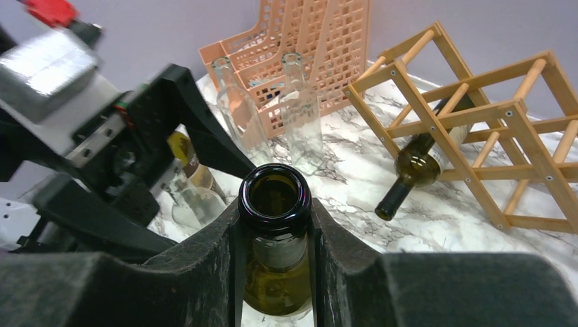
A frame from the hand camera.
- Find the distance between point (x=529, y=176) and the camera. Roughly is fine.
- It's roughly 39 cm from the lens.
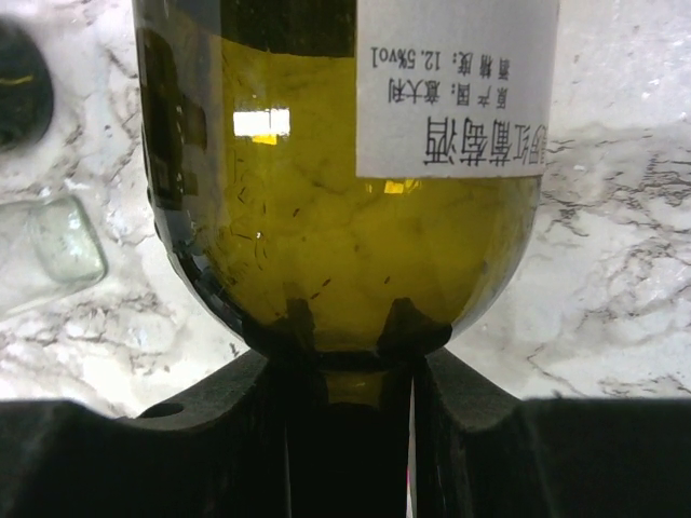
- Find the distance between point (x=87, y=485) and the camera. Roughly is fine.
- It's roughly 4 cm from the lens.
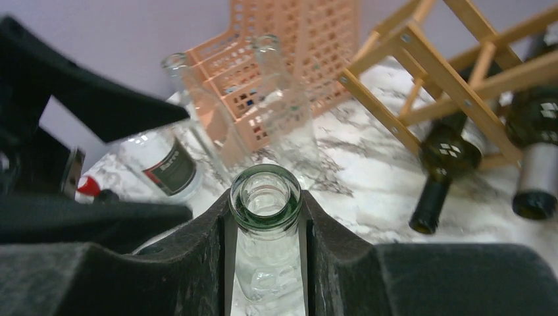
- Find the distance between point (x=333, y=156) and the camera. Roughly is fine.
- It's roughly 51 cm from the lens.
